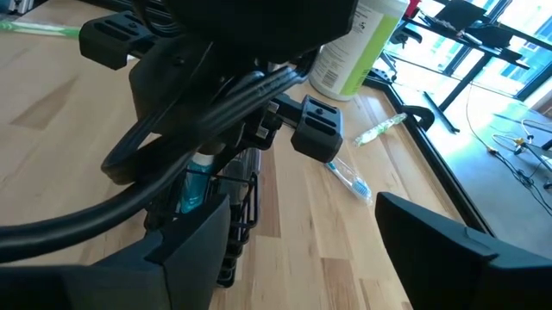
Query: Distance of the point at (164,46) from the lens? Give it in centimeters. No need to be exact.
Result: 15 centimeters
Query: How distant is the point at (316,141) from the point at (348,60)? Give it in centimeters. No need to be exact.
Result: 40 centimeters
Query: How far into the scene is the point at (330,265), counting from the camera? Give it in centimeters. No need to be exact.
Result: 30 centimeters
